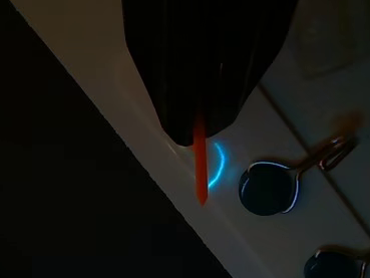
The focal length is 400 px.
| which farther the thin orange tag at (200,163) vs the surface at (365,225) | The surface at (365,225). |
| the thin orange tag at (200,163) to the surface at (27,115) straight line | 0.12 m. |
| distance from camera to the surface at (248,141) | 0.18 m. |
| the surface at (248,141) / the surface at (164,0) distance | 0.11 m. |
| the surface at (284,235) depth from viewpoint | 0.18 m. |
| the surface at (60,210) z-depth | 0.21 m. |
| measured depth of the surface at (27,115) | 0.20 m. |
